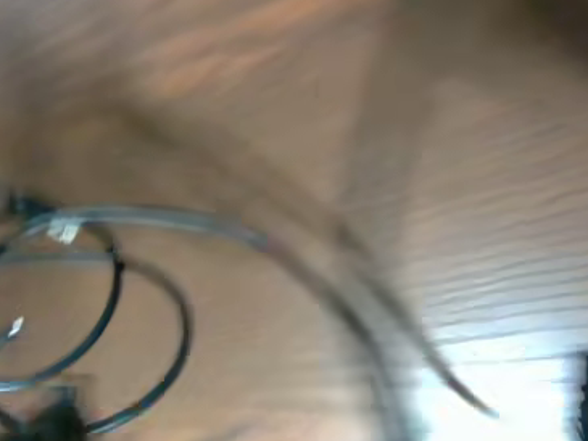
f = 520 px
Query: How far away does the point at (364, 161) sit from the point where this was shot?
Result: 233 millimetres
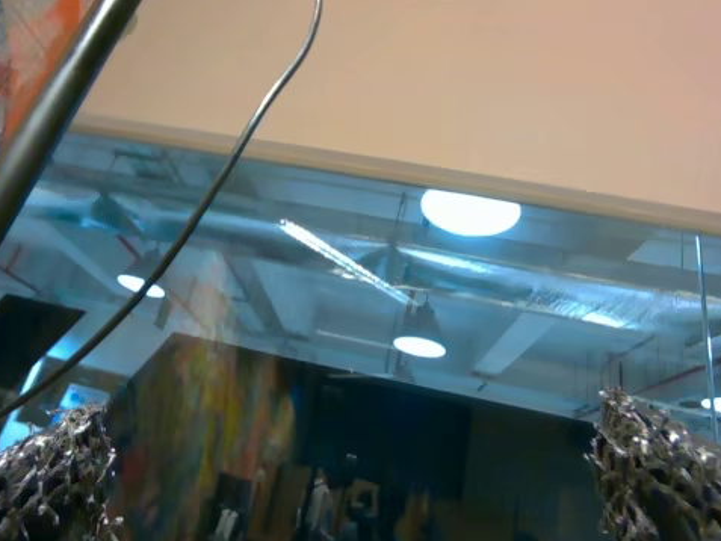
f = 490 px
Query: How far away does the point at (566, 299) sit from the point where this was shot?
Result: 1765 millimetres
